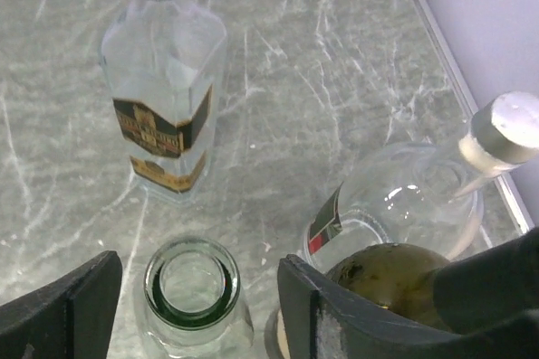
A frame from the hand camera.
To bring the black-and-gold label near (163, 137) to the wine bottle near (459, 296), should the robot move it toward the left or the right side of the image?
right
Image-space vertical direction needed to move the wine bottle onto the black-and-gold label: up or down?
up
With respect to the black-and-gold label, where is the wine bottle in depth from the camera: farther or closer?
closer
